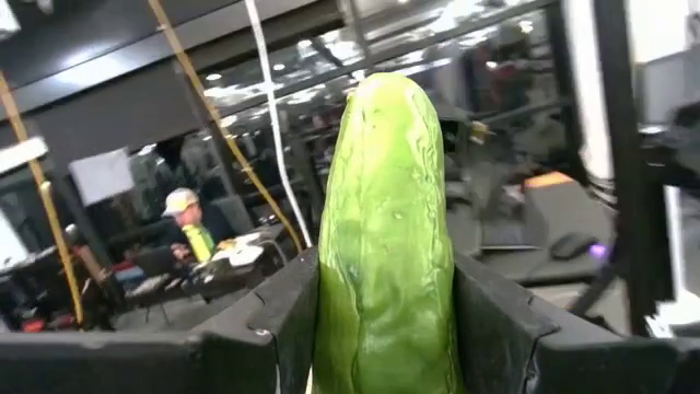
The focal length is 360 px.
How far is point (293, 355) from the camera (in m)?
0.07
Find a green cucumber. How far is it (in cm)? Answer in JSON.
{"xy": [385, 351], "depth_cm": 7.9}
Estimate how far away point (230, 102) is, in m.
3.38
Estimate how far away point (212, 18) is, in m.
2.91
